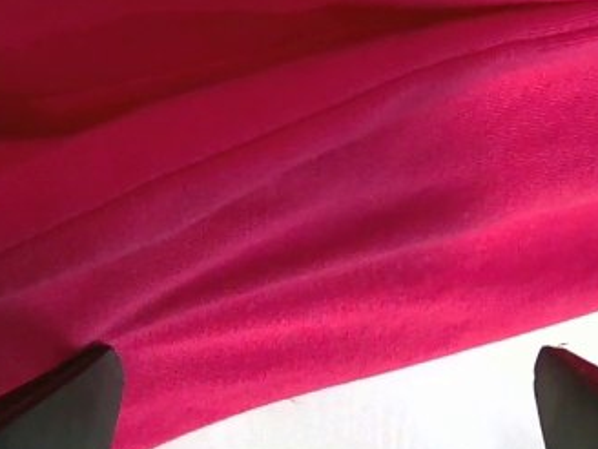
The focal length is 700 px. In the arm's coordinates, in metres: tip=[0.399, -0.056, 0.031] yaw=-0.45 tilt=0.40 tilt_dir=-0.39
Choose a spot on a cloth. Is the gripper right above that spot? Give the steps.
Cloth: pixel (279, 114)
Spot straight below the gripper: (288, 334)
Gap right in the picture: about -0.002 m
Gap up in the picture: about 0.064 m
Picture right, in the arm's axes = (cos(yaw), sin(yaw)) = (cos(-0.45), sin(-0.45)) = (0.900, -0.435)
Picture up, in the arm's axes = (-sin(yaw), cos(yaw)) = (0.435, 0.900)
Move = gap right * picture right + gap up * picture up = -0.002 * (0.900, -0.435) + 0.064 * (0.435, 0.900) = (0.026, 0.058) m
Goal = tip + move = (0.399, -0.056) + (0.026, 0.058) = (0.425, 0.002) m
Distance to move = sqrt(0.026^2 + 0.058^2) = 0.064 m
Lined up (within 0.02 m)? 0.064 >= 0.02, so no
